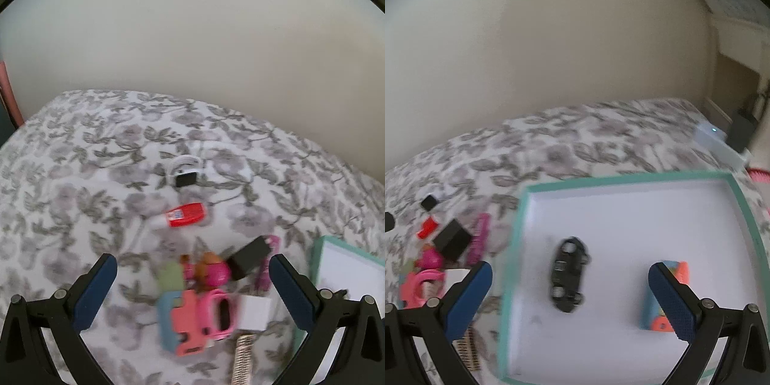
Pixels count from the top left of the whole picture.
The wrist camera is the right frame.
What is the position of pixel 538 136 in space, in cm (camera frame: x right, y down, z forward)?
(-7.9, -11.4, 36.8)

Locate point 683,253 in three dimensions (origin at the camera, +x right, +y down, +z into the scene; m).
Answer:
(0.121, 0.066, 0.180)

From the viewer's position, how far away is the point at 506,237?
232mm

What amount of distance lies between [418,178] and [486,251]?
0.38 meters

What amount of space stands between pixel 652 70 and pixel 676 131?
21.3cm

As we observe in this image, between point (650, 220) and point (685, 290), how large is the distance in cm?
14.8

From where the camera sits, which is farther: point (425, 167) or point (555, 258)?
point (425, 167)

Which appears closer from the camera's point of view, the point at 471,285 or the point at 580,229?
the point at 471,285

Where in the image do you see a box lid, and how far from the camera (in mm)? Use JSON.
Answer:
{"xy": [626, 178], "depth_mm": 228}

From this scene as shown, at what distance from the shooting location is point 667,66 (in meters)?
0.38

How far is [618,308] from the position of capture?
0.16 meters

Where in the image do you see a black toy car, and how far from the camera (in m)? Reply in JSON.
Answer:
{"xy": [569, 275], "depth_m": 0.161}

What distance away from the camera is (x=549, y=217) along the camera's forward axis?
0.24 meters

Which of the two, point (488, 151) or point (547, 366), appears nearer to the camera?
point (547, 366)

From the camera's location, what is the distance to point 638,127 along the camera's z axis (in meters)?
0.34

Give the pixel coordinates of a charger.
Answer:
(741, 130)

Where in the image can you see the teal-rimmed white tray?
(747, 211)

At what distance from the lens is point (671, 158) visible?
278 millimetres

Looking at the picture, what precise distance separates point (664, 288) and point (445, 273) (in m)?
0.26

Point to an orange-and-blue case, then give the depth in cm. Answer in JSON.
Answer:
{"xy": [651, 311], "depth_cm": 13.3}

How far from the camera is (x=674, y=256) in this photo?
0.592 ft

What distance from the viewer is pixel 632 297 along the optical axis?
0.532 ft
